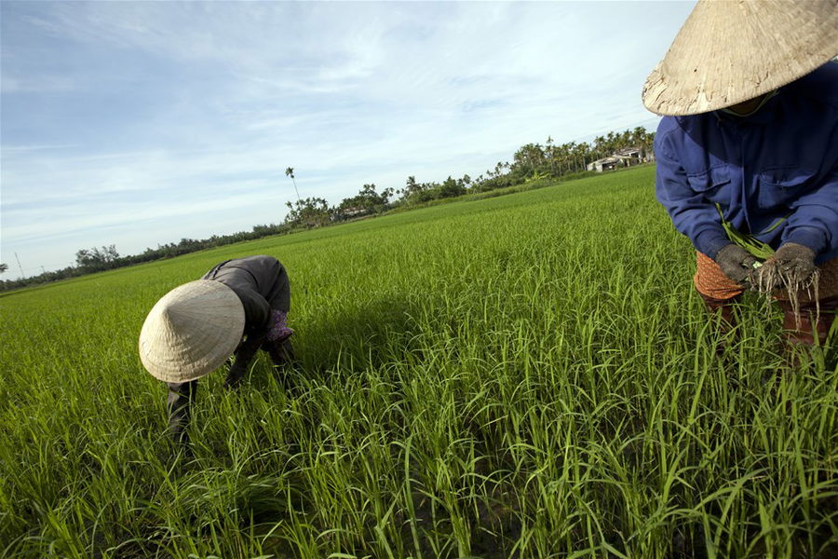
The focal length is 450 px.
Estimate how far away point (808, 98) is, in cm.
121.3
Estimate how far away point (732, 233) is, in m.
1.38
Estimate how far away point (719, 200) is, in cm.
140.5
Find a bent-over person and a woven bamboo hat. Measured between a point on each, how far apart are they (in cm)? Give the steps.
Bent-over person: at (216, 329), depth ≈ 150.4 cm
Woven bamboo hat: at (191, 331), depth ≈ 144.2 cm
Offset across the image ≈ 5.3 cm
Depth offset = 150.4 - 144.2 = 6.2 cm
Straight-line distance = √(offset across the image² + depth offset²) = √(5.3² + 6.2²) = 8.2 cm
